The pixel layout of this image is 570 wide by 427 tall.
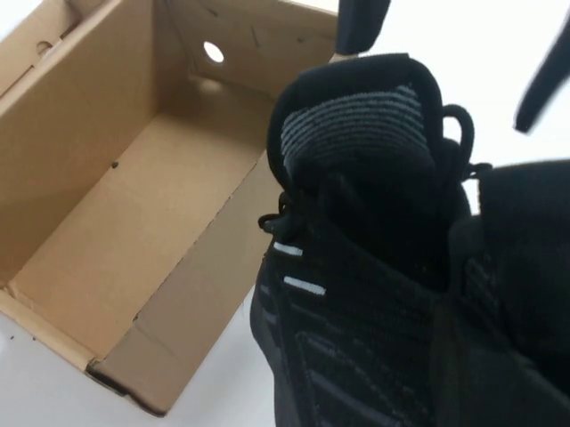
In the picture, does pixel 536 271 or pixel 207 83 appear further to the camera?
pixel 207 83

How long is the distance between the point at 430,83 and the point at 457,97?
40.5 cm

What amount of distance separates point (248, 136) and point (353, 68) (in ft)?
1.307

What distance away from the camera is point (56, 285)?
0.484 metres

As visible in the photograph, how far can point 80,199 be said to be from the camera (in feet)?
1.730

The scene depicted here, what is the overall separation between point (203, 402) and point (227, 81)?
0.333 m

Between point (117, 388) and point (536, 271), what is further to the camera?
point (117, 388)

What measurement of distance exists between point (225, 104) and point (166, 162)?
0.089 meters

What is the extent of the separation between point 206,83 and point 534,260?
53.4cm

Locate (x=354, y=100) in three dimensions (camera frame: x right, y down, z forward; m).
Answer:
(0.020, -0.035, 0.150)

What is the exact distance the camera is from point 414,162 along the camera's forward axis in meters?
0.163

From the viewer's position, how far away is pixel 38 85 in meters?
0.442

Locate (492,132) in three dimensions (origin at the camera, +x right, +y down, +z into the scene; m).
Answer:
(0.189, -0.084, 0.490)

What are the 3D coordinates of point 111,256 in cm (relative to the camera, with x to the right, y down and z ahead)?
(-15.3, 2.8, 49.0)

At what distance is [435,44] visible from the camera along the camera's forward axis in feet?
1.831

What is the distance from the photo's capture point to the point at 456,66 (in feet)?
1.764

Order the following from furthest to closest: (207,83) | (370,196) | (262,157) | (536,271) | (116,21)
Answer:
(207,83) > (116,21) > (262,157) > (370,196) > (536,271)

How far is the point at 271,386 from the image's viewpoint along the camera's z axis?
1.341ft

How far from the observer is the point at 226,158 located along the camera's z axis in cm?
52.6

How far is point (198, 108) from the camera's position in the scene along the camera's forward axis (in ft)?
1.858

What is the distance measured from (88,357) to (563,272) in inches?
11.33

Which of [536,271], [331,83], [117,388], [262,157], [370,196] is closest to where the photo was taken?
[536,271]

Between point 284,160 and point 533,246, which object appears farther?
point 284,160
